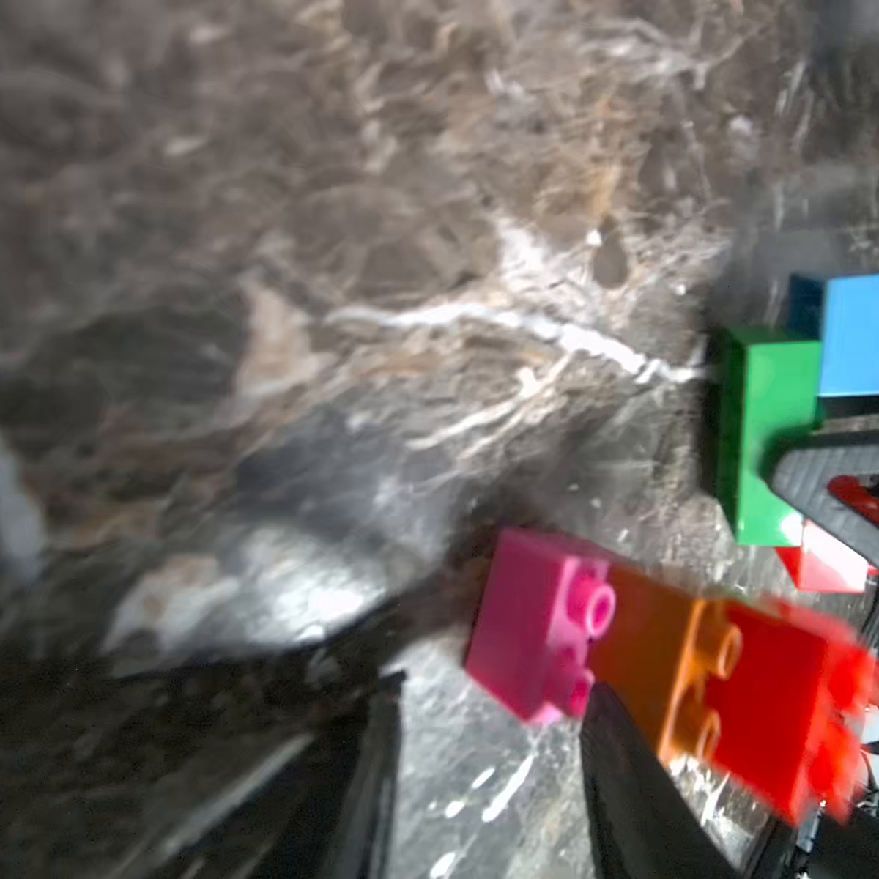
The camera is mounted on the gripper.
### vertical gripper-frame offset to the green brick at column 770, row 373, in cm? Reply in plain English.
About 3.5 cm up.

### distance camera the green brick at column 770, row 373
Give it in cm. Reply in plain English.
It's 14.6 cm away.

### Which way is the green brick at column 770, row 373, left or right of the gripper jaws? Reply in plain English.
right

